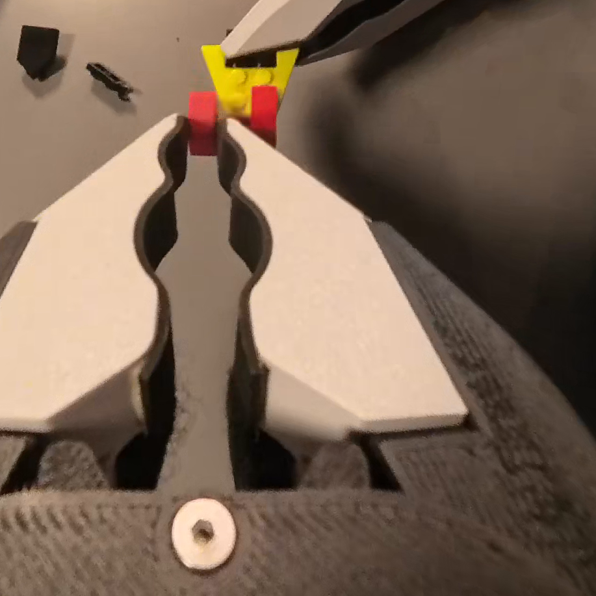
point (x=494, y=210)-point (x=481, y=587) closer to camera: point (x=481, y=587)
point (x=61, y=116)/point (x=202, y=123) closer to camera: point (x=202, y=123)
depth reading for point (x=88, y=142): 196 millimetres
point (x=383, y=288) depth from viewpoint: 88 millimetres
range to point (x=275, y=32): 147 millimetres
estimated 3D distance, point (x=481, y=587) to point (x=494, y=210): 197 millimetres
